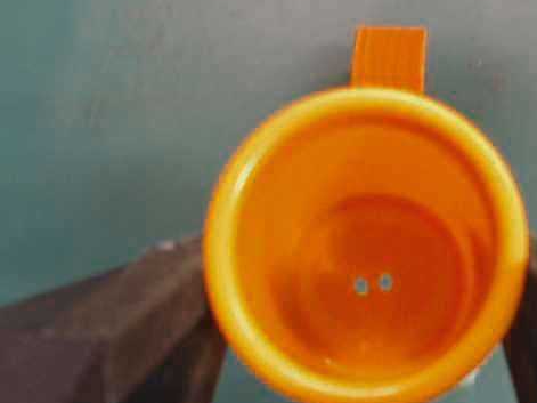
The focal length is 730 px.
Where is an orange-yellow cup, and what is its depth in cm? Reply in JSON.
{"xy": [366, 227], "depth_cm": 15.8}
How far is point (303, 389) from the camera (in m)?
0.112
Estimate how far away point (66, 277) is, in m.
0.240
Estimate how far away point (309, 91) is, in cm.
26.0
